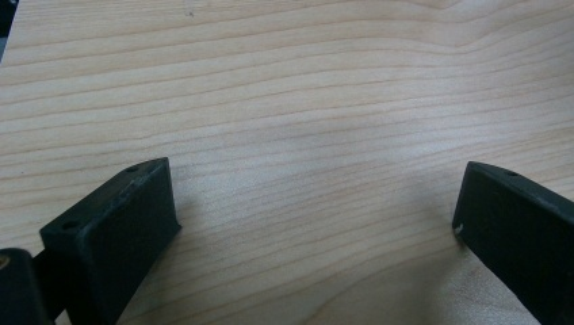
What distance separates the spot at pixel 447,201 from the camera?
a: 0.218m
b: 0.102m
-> b
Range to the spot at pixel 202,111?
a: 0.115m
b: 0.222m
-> a
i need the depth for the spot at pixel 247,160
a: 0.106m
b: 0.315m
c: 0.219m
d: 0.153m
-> a
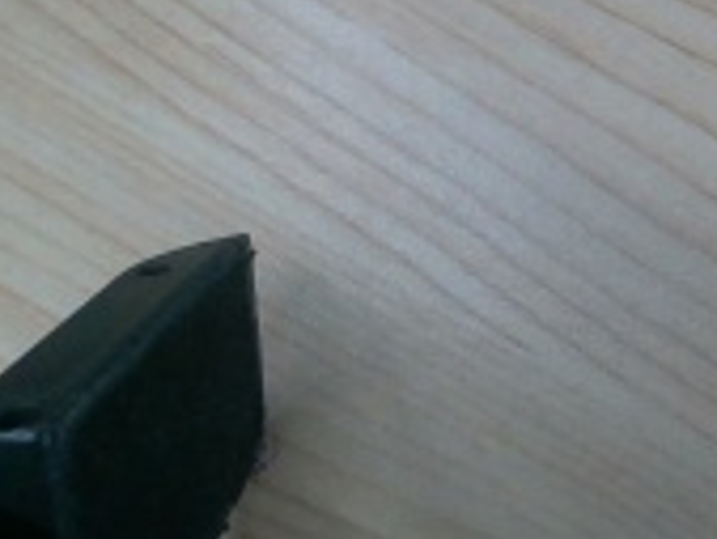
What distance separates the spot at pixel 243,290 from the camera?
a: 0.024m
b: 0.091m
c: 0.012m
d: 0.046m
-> b
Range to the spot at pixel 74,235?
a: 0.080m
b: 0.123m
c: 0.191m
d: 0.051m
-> b
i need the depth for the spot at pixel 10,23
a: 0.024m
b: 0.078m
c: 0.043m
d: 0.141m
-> d
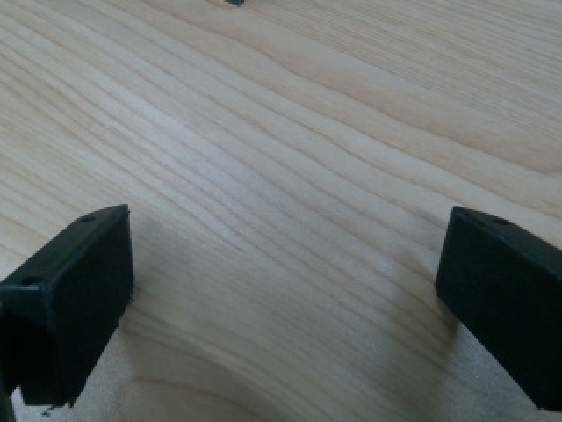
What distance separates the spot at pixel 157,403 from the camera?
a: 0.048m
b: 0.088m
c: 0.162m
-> b
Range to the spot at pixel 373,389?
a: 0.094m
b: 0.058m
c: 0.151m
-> a
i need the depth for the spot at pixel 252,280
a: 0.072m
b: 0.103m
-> b
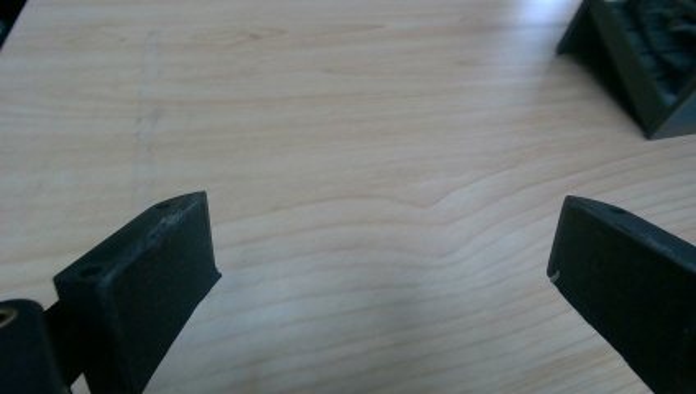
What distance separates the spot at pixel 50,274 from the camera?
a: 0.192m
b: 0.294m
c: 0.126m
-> c
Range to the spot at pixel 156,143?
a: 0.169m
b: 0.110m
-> a
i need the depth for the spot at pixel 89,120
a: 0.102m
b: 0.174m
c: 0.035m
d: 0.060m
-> b
